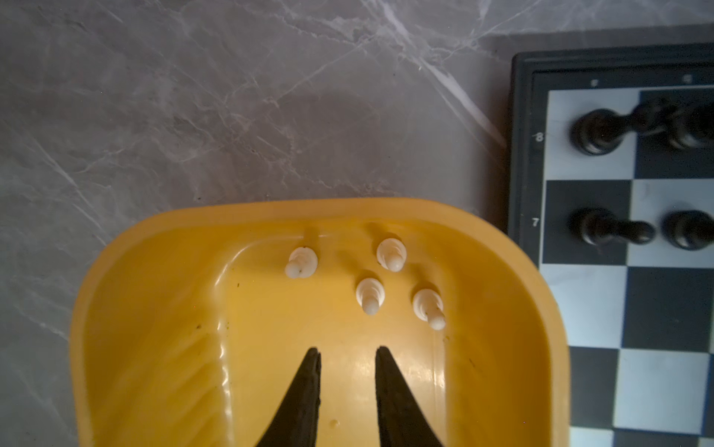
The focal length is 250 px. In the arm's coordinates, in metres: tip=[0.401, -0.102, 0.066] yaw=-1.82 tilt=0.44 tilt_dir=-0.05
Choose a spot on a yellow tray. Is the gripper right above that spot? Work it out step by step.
Yellow tray: at (155, 309)
Where the gripper would land: (354, 313)
Gap right in the picture ≈ -0.087 m
Gap up in the picture ≈ 0.013 m
Picture right, in the arm's axes = (cos(yaw), sin(yaw)) = (cos(-1.82), sin(-1.82)) = (-0.247, -0.969)
Picture up, in the arm's axes = (-sin(yaw), cos(yaw)) = (0.969, -0.247)
Move = gap right × picture right + gap up × picture up = -0.087 × (-0.247, -0.969) + 0.013 × (0.969, -0.247) = (0.034, 0.081) m
Target = tip + move = (0.401, -0.102) + (0.034, 0.081) = (0.435, -0.021) m
Length of the move = √(0.034² + 0.081²) = 0.088 m
Lined up (within 0.02 m)? 0.088 ≥ 0.02, so no
